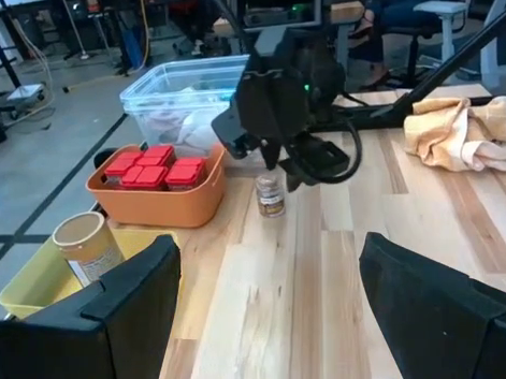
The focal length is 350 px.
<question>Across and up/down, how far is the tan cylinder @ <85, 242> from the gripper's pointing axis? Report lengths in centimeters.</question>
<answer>It's 17.9 centimeters left and 12.7 centimeters down in the gripper's frame.</answer>
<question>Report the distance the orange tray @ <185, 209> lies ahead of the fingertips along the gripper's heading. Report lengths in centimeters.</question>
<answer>The orange tray @ <185, 209>: 37.5 centimeters.</answer>
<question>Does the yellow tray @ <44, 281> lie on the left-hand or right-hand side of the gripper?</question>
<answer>It's left for the yellow tray @ <44, 281>.</answer>
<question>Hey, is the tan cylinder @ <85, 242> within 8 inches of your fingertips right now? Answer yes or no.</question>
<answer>No</answer>
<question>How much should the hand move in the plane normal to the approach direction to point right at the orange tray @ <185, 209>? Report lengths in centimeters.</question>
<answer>The alignment correction needed for the orange tray @ <185, 209> in gripper coordinates is 8.8 centimeters left and 14.2 centimeters down.</answer>
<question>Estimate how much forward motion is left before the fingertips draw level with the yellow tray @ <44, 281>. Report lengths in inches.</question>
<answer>11.5 inches.</answer>
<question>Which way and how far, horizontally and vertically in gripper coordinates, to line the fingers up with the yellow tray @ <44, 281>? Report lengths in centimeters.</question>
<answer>In the end effector's frame, pointing the fingers straight at the yellow tray @ <44, 281> calls for a shift of 26.7 centimeters left and 21.2 centimeters down.</answer>
